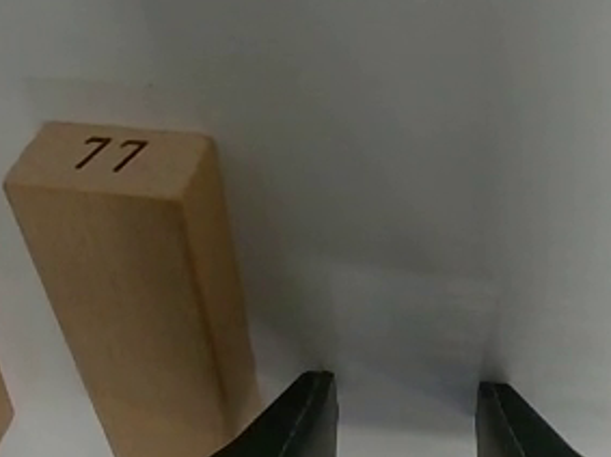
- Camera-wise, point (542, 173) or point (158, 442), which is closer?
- point (542, 173)
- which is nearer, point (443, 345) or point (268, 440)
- point (268, 440)
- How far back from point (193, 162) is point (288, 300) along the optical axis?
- roughly 2.3 centimeters
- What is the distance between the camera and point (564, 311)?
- roughly 12.5 centimeters
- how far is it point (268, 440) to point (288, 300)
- roughly 3.3 centimeters
